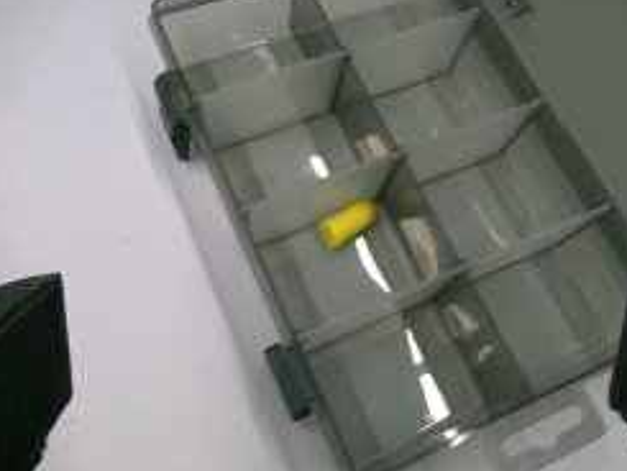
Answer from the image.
[request] Is it the case that point column 218, row 106 is closer to the camera than point column 190, row 55?
[reply] Yes.
[request] How far is it from point column 413, row 311 over to point column 190, row 55?
[reply] ~0.151 m.
[request] Would you say point column 239, row 239 lies more than 0.3 m from where the camera is?
[reply] No.
[request] need distance point column 551, row 218 to point column 239, row 239
[reply] ~0.139 m.
[request] Looking at this photo, what's the depth of point column 551, row 218?
[reply] ~0.252 m.
[request] Distance from camera to point column 459, row 451: does it exceed 0.13 m?
[reply] Yes.
[request] In this picture, how far from the camera is point column 124, row 346?
[reply] ~0.213 m.
